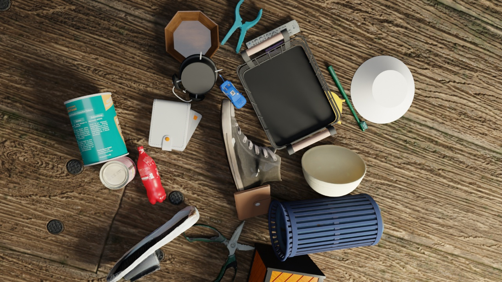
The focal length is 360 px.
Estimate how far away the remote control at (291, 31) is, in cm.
87.6
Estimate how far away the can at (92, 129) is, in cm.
80.6
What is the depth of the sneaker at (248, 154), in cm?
85.6
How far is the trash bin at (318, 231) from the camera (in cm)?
86.5
